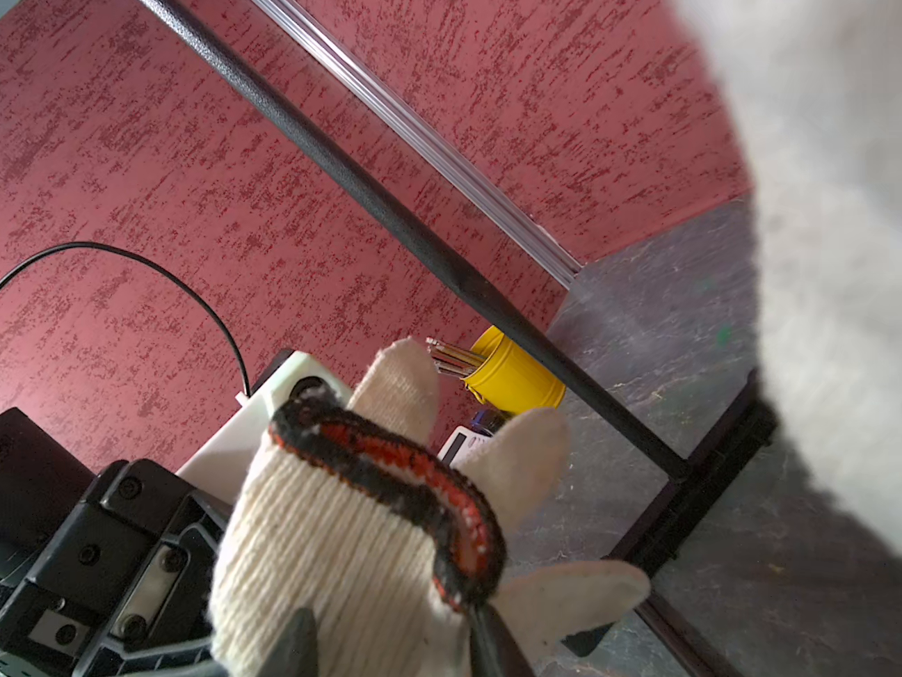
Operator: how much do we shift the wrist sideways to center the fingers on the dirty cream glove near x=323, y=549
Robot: Left: 1.5cm
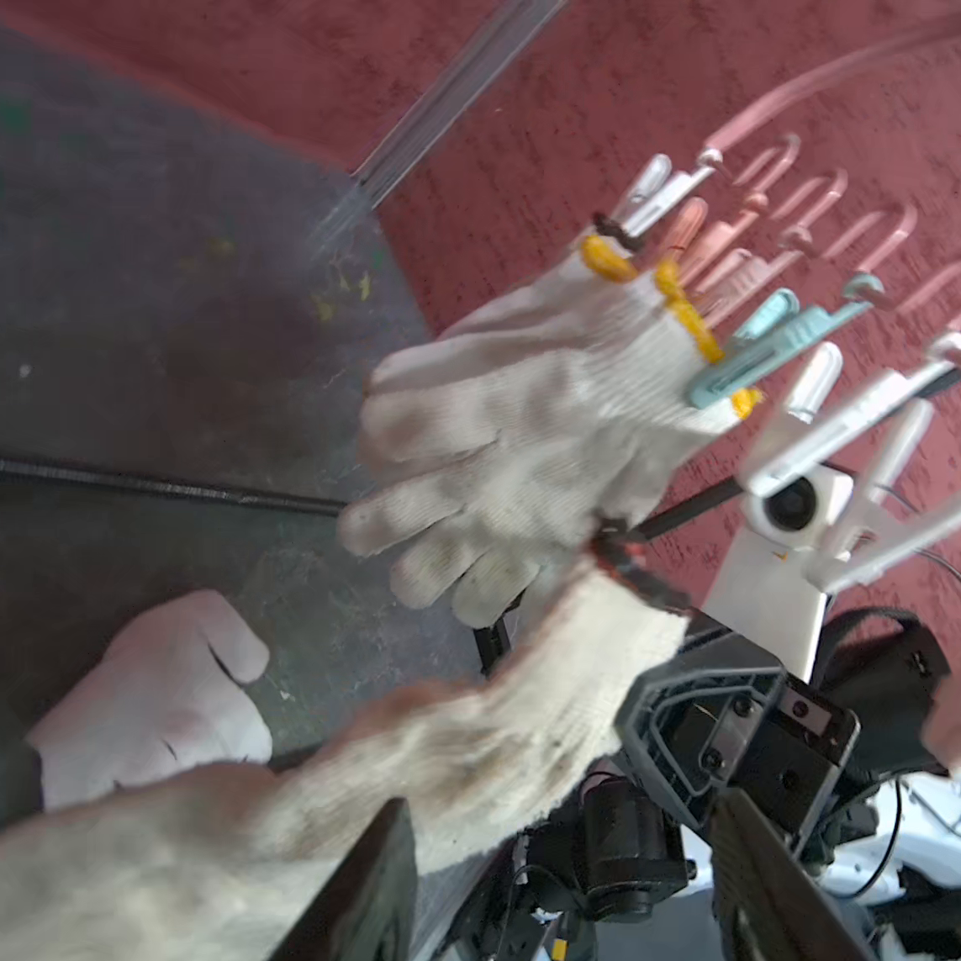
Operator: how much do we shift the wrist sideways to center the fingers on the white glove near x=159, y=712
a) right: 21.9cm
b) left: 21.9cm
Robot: b
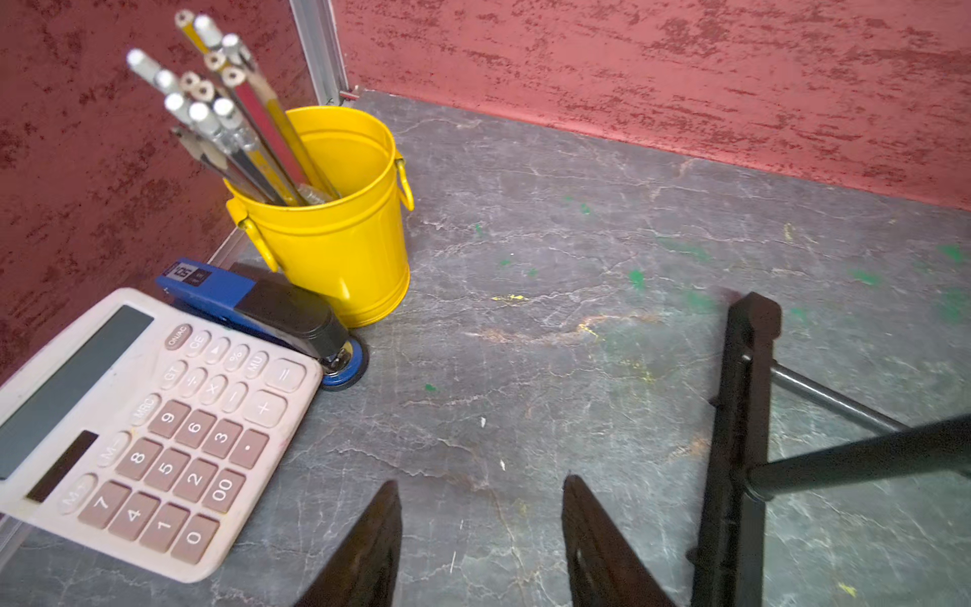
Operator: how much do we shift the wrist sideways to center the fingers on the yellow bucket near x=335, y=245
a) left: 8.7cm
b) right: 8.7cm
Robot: a
